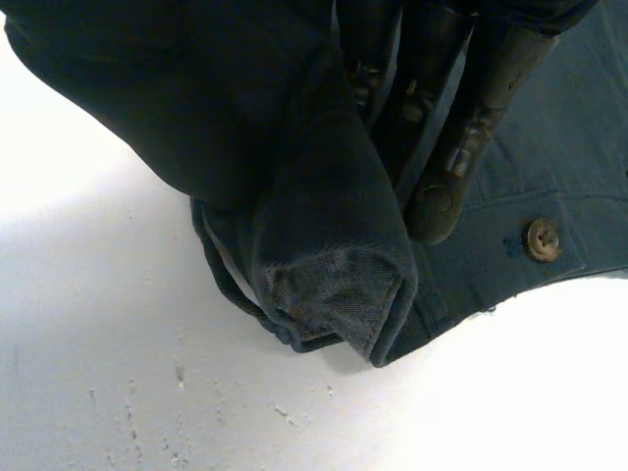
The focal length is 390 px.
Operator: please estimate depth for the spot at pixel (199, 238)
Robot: About 12.1 cm.
